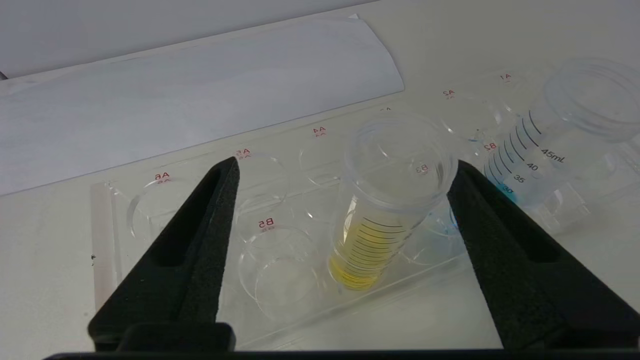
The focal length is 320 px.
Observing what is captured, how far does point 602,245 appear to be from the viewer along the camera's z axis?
20.8 centimetres

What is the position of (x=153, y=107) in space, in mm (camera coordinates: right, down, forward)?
(-124, -53, 244)

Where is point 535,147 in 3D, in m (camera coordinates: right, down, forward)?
(0.078, -0.011, 0.114)

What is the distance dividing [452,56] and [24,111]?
0.346 metres

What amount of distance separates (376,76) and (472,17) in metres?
0.136

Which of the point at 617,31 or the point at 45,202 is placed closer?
the point at 45,202

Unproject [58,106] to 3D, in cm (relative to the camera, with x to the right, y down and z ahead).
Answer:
(-19.4, -5.3, 23.9)

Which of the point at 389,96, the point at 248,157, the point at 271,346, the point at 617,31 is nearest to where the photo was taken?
the point at 271,346

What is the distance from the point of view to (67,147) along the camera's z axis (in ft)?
0.736

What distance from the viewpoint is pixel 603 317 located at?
0.203 feet

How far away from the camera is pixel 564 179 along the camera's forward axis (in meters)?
0.121

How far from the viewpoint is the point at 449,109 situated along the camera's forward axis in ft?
0.846

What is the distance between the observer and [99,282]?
0.185m

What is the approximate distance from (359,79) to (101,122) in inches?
7.90

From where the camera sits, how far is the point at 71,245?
0.639 feet

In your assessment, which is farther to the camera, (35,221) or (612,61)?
(612,61)

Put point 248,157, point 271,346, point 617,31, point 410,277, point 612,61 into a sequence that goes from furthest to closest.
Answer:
point 617,31 > point 612,61 > point 248,157 > point 410,277 > point 271,346

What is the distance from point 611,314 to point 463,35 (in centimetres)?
29.9

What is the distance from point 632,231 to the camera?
0.701 feet

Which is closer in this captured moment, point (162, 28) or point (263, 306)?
point (263, 306)

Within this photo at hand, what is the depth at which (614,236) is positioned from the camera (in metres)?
0.212

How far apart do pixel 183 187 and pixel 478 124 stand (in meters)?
0.225

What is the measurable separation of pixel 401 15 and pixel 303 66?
121 mm
